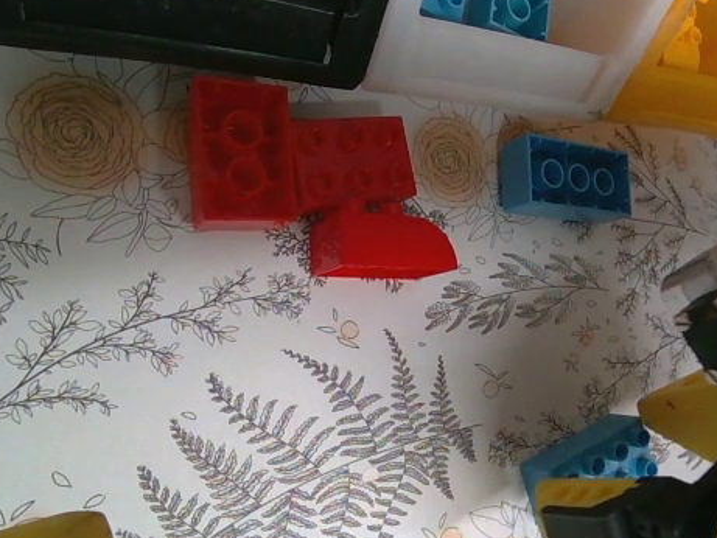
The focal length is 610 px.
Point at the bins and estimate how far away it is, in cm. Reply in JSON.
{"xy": [523, 80], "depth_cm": 24.6}
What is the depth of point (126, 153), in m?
0.206
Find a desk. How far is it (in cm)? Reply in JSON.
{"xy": [212, 406], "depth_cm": 21.4}
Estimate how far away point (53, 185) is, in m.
0.195
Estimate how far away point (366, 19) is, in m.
0.200
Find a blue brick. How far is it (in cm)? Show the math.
Position in the image: (565, 176)
Endpoints: (561, 217), (570, 142)
Span in the image = sqrt((570 - 561)^2 + (217 - 142)^2) = 76 px
True span: about 3.5 cm
Depth = focal length * true span / span in the image = 610 * 3.5 / 76 = 28.1 cm
